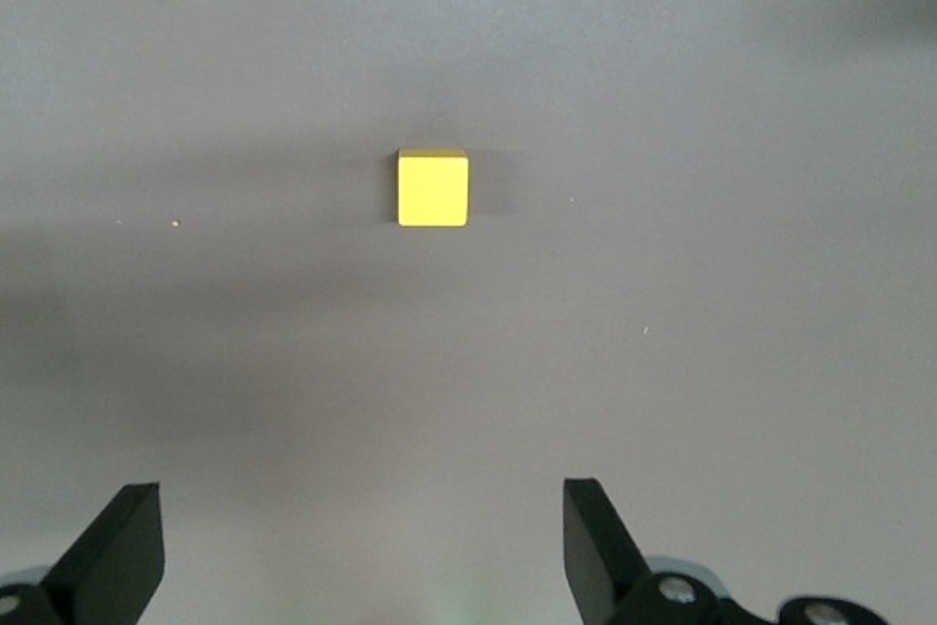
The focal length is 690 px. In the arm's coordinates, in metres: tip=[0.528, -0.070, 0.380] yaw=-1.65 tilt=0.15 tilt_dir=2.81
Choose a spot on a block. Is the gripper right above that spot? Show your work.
Block: at (433, 186)
Where the gripper would land: (405, 207)
Error right in the picture ≈ 0.021 m
Error up in the picture ≈ 0.015 m
Picture right, in the arm's axes = (cos(yaw), sin(yaw)) = (cos(-1.65), sin(-1.65)) = (-0.079, -0.997)
Picture up, in the arm's axes = (-sin(yaw), cos(yaw)) = (0.997, -0.079)
Move = error right * picture right + error up * picture up = 0.021 * (-0.079, -0.997) + 0.015 * (0.997, -0.079) = (0.013, -0.022) m
New position = tip + move = (0.528, -0.070) + (0.013, -0.022) = (0.541, -0.092) m
Distance to move = sqrt(0.013^2 + (-0.022)^2) = 0.026 m
Lined up (within 0.02 m)? 0.026 >= 0.02, so no
